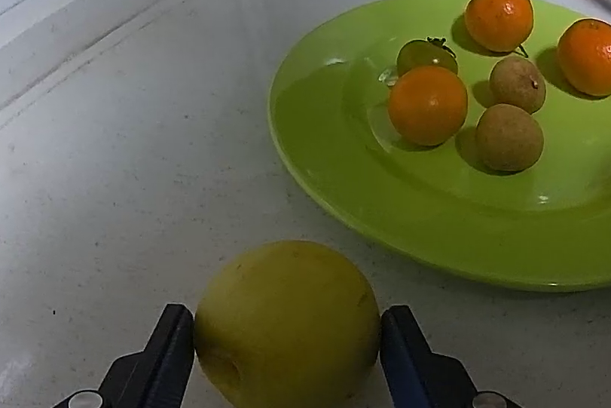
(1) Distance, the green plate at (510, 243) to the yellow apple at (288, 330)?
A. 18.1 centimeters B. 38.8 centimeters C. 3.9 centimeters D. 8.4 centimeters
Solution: D.
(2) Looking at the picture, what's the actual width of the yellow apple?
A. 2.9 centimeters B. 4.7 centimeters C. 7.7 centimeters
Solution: B.
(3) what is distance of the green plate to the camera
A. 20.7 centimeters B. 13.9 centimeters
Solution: B.
